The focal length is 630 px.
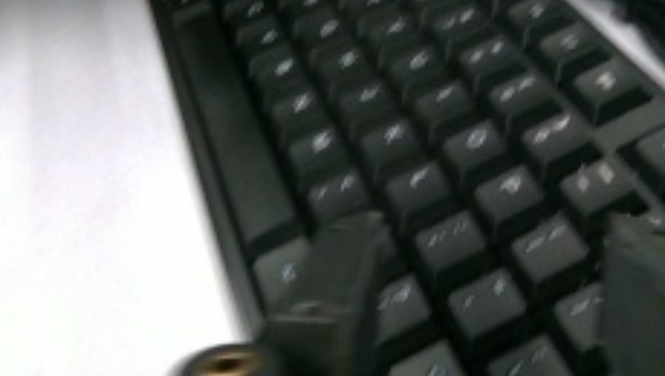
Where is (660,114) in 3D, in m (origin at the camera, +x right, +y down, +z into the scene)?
(0.086, -0.020, 0.156)

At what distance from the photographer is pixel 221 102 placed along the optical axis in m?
0.211

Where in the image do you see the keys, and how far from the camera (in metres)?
(440, 114), 0.176 metres

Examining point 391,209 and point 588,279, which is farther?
point 391,209

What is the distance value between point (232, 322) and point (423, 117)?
7.8 centimetres

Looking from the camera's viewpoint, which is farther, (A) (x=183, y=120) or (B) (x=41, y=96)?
(B) (x=41, y=96)

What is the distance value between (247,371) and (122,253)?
0.484ft

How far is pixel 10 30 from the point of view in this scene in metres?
0.310

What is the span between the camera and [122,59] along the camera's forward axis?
0.892ft

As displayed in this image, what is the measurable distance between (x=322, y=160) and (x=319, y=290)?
0.332 ft

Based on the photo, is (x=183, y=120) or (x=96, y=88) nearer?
(x=183, y=120)

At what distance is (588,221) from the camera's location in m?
0.141

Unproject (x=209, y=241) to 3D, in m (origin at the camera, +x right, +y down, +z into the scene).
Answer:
(-0.036, 0.016, 0.199)

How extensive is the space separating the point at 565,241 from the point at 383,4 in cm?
11.3

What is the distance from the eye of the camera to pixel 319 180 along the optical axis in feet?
0.577

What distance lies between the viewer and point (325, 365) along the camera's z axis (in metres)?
0.072

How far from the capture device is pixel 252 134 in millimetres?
196

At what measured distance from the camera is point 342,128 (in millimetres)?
190
